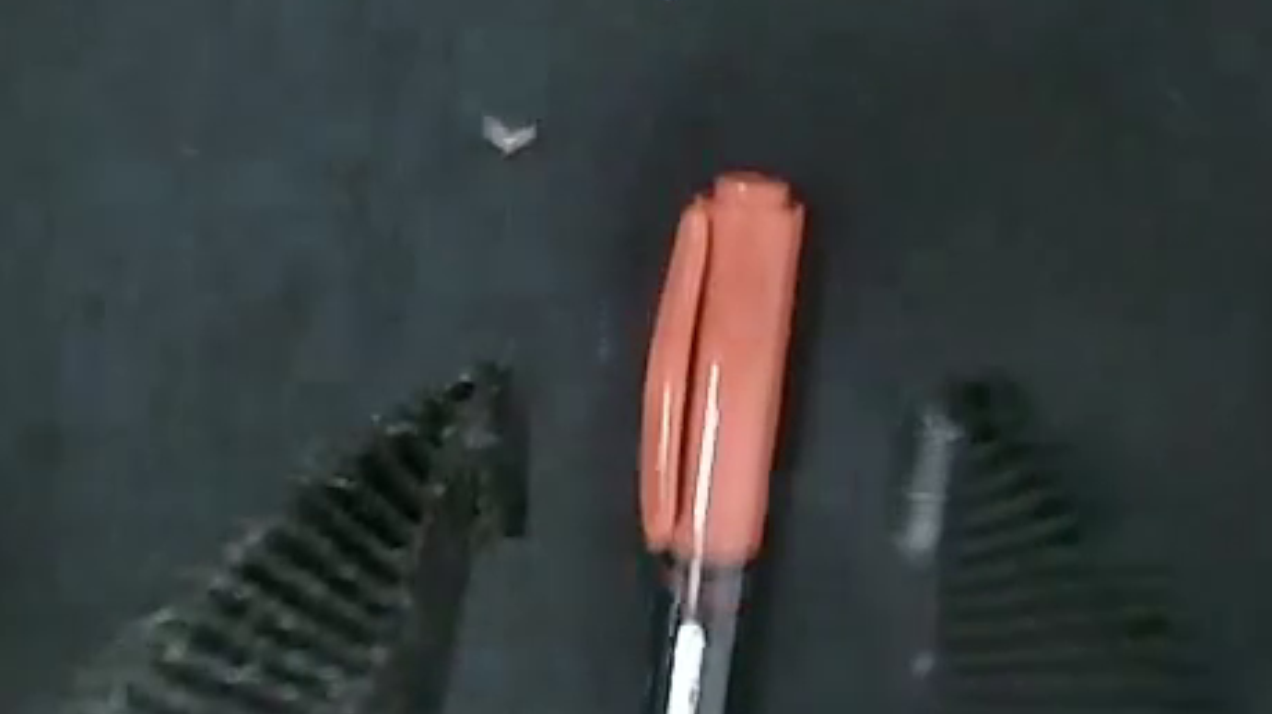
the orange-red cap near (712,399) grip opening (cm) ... 1.5
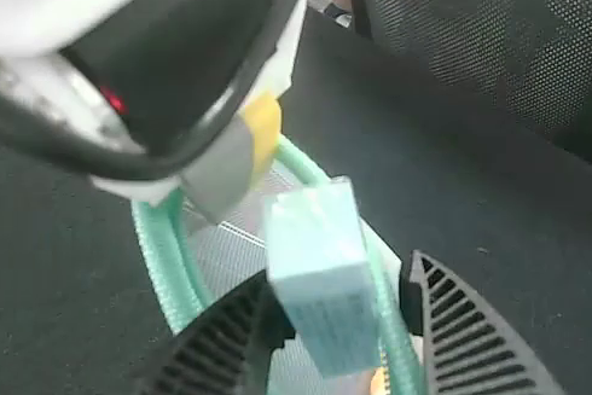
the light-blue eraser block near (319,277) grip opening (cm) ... 2.0
